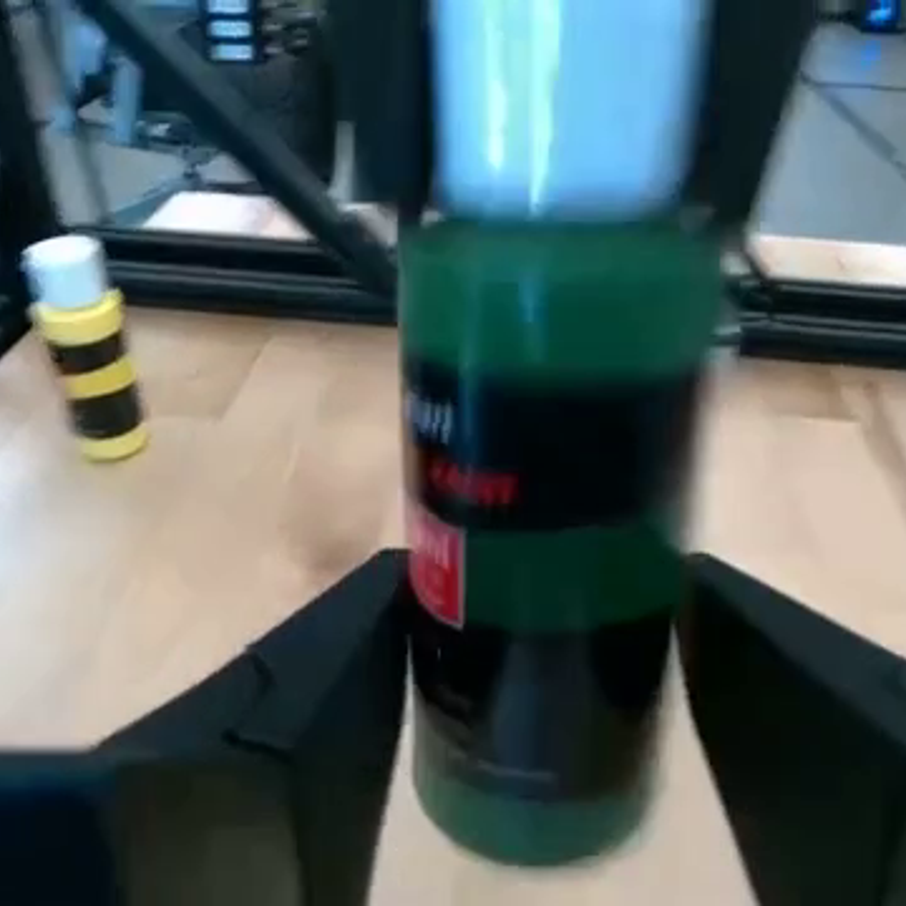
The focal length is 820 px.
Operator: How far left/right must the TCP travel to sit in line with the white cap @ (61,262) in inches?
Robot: left 7.1
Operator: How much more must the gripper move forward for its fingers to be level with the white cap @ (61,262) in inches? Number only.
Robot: 9.5
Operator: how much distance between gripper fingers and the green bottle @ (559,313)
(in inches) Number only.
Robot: 1.9
